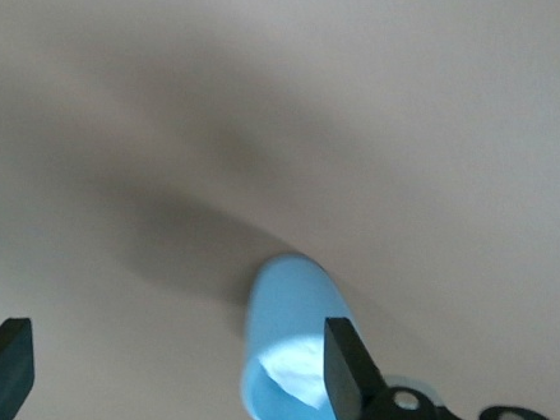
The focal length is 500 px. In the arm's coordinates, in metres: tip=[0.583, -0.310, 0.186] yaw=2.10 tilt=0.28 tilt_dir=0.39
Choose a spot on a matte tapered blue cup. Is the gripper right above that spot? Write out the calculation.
Matte tapered blue cup: at (292, 300)
Going straight down, the gripper lands at: (205, 133)
Gap right in the image ≈ 0.056 m
Gap up in the image ≈ -0.087 m
Image right, in the arm's axes = (cos(yaw), sin(yaw)) = (cos(2.10), sin(2.10)) = (-0.505, 0.863)
Image up, in the arm's axes = (-sin(yaw), cos(yaw)) = (-0.863, -0.505)
Move = gap right × image right + gap up × image up = 0.056 × (-0.505, 0.863) + (-0.087) × (-0.863, -0.505) = (0.047, 0.092) m
New position = tip + move = (0.583, -0.310) + (0.047, 0.092) = (0.630, -0.218) m
Distance to move = √(0.047² + 0.092²) = 0.103 m
Lined up (within 0.02 m)? 0.103 ≥ 0.02, so no
